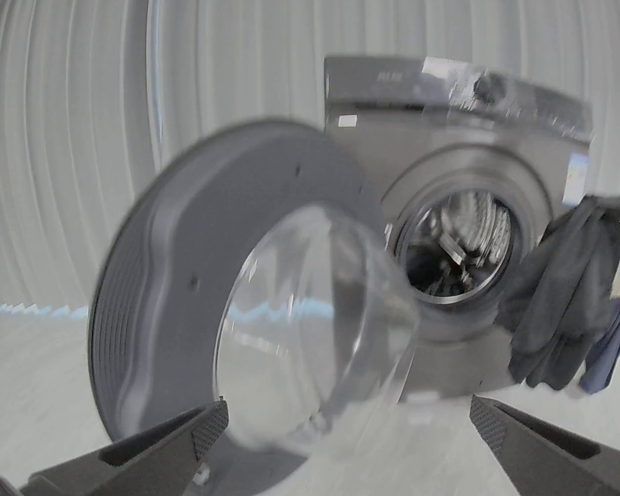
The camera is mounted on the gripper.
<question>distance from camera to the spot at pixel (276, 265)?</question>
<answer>8.7 inches.</answer>
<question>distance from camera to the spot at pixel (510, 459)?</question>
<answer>2.0 inches.</answer>
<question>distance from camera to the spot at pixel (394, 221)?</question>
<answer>18.8 inches.</answer>
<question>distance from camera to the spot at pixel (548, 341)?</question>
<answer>11.6 inches.</answer>
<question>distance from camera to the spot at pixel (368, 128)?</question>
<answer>16.4 inches.</answer>
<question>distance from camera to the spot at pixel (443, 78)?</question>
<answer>14.4 inches.</answer>
